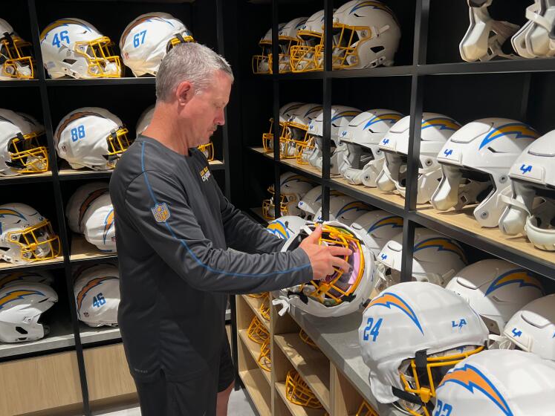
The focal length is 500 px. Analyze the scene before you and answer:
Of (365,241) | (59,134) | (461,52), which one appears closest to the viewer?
(461,52)

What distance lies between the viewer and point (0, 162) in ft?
7.58

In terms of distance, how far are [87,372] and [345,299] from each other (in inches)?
68.5

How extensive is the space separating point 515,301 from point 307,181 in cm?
147

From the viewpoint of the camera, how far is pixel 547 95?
1500 millimetres

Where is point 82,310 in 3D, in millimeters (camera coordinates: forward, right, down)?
(2586, -1030, 538)

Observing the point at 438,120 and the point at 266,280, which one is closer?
the point at 266,280

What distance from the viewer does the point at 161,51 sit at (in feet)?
7.81

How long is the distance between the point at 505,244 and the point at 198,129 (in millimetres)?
891

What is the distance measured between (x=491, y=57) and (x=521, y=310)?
68 cm

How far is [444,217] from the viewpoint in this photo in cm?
149

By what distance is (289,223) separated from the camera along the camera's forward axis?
2090 millimetres

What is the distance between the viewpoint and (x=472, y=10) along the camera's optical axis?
133cm

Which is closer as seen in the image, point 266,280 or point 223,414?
point 266,280

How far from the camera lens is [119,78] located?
2.35 metres

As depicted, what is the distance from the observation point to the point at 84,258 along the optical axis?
2509 mm

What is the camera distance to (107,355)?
2.66m

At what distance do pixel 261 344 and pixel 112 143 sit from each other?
129 cm

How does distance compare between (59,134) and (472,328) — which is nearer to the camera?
(472,328)

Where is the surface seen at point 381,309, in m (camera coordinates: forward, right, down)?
(1.30, 0.27, 0.26)

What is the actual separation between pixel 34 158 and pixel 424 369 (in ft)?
6.78

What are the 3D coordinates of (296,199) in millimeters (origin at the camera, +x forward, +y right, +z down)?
(2682, 100, -46)

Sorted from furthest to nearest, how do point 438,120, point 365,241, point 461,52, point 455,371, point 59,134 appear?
1. point 59,134
2. point 365,241
3. point 438,120
4. point 461,52
5. point 455,371
